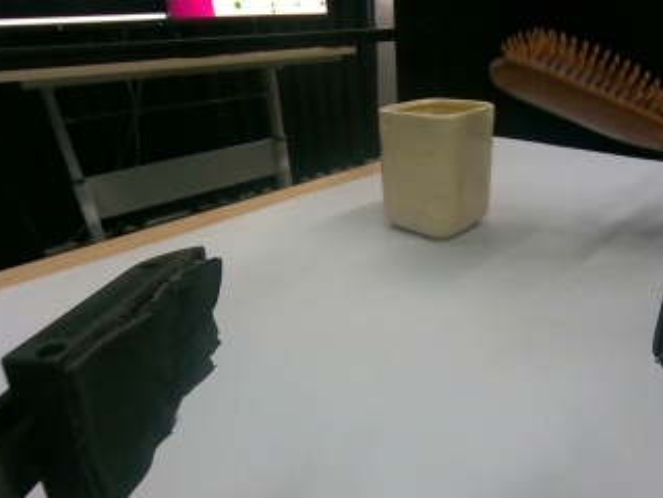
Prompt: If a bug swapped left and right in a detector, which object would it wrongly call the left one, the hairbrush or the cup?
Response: The hairbrush.

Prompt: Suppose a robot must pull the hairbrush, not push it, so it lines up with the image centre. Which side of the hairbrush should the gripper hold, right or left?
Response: Left.

